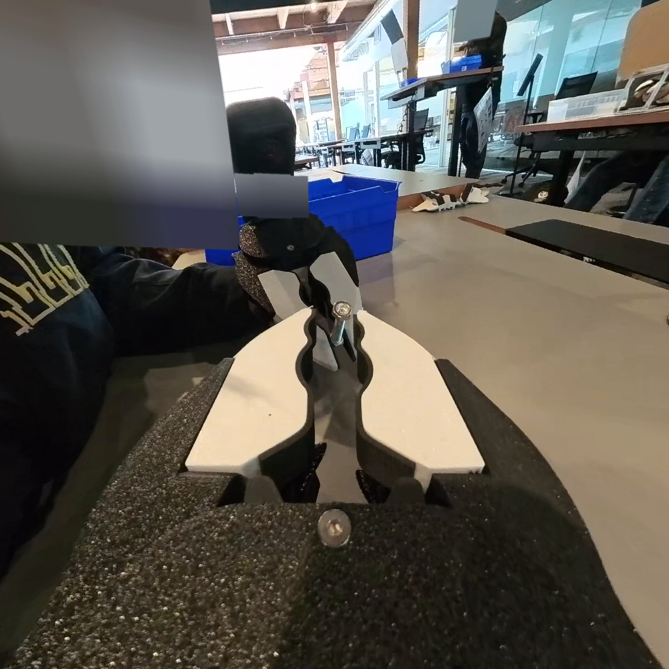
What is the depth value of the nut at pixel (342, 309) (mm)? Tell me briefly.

About 151 mm from the camera.

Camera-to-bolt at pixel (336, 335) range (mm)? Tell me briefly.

Roughly 174 mm.

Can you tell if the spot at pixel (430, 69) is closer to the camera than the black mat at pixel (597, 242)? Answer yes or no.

no

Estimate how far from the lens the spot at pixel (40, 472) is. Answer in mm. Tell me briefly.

About 175 mm from the camera.

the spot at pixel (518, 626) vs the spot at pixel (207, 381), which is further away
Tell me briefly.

Farther: the spot at pixel (207, 381)

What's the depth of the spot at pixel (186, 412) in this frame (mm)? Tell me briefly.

Roughly 75 mm.

